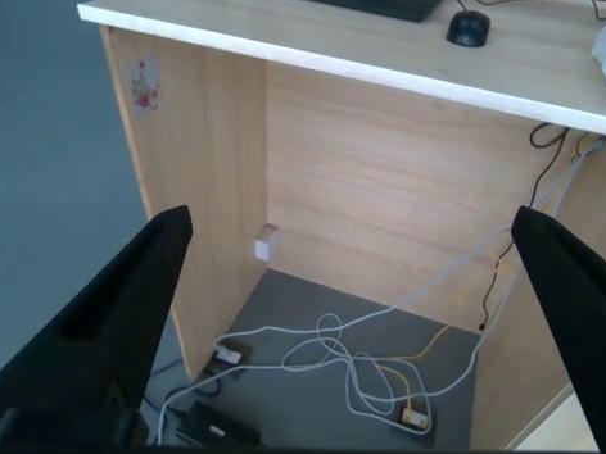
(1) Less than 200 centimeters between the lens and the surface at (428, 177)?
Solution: Yes.
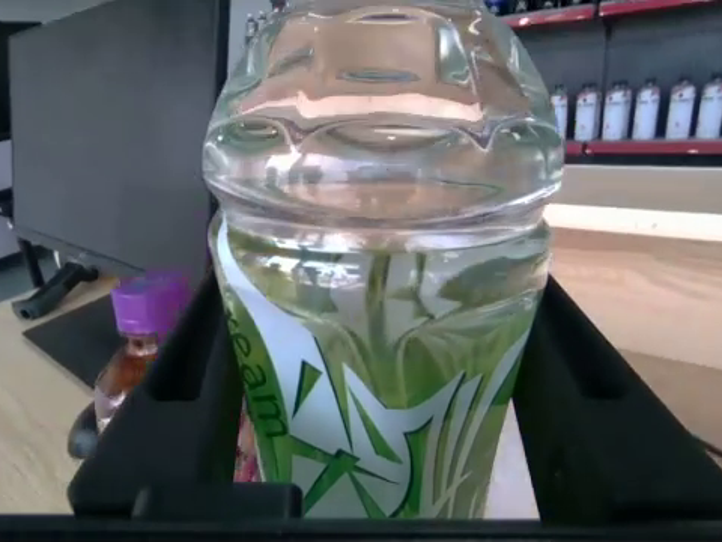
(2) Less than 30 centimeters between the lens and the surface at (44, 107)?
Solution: No.
